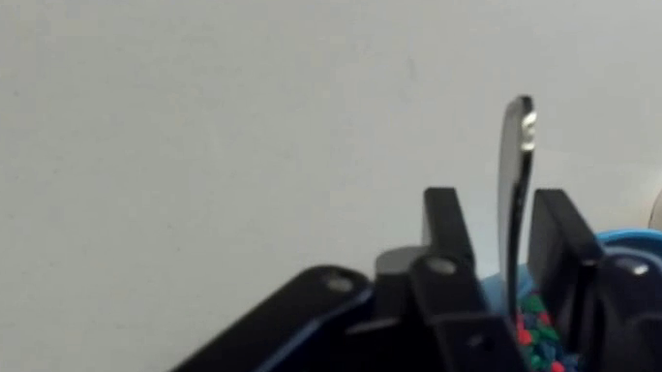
- Please tell me the depth of the surface at (67,347) as seen from the camera.
- The depth is 18.8 centimetres.
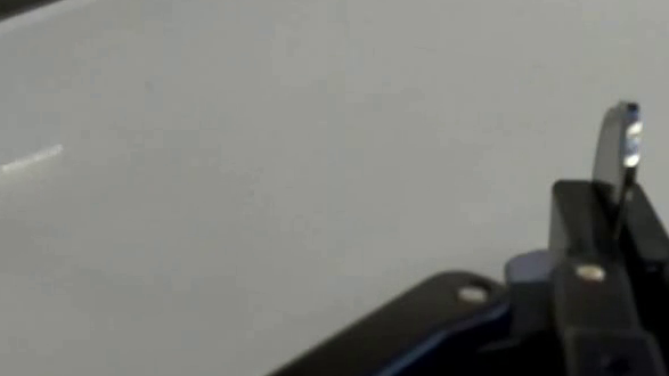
- Please tell me the depth of the surface at (629,78) as seen from the camera.
- The depth is 24.8 centimetres.
